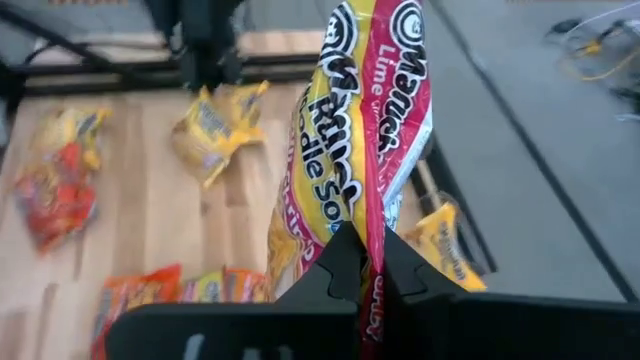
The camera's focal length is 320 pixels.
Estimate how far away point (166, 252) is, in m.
0.517
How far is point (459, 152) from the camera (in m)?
1.727
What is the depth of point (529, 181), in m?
1.697
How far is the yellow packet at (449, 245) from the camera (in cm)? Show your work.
True size ≈ 12.8 cm
Edge pixels: (424, 218), (483, 282)
Size in the image = √((483 − 424)² + (282 − 218)²) = 87 px
Depth = focal length × true size / size in the image = 320 × 12.8 / 87 = 47.1 cm
